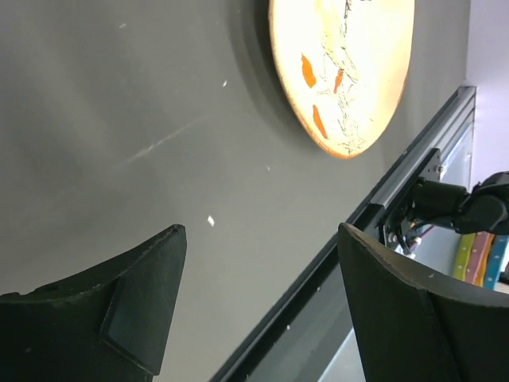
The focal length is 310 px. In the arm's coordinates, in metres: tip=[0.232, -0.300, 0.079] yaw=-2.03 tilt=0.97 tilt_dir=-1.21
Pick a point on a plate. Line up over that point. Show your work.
Plate: at (342, 51)
Where the gripper would land: (187, 206)
Error right in the picture ~ 0.149 m
Error up in the picture ~ 0.108 m
Picture right, in the arm's axes = (cos(yaw), sin(yaw)) = (cos(-2.03), sin(-2.03)) = (-0.443, -0.896)
Picture up, in the arm's axes = (-sin(yaw), cos(yaw)) = (0.896, -0.443)
Move = error right * picture right + error up * picture up = 0.149 * (-0.443, -0.896) + 0.108 * (0.896, -0.443) = (0.031, -0.181) m
Goal = tip + move = (0.232, -0.300) + (0.031, -0.181) = (0.263, -0.481) m
Distance to move = sqrt(0.031**2 + (-0.181)**2) = 0.184 m
Already lined up (within 0.02 m)? 0.184 >= 0.02, so no
